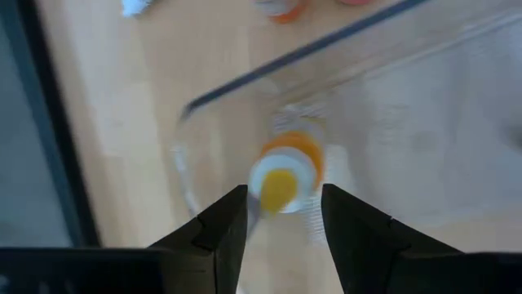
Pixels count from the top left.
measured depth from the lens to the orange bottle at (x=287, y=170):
11.0 centimeters
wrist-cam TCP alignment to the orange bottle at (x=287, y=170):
Left by 0.0 centimeters; up by 1.0 centimeters
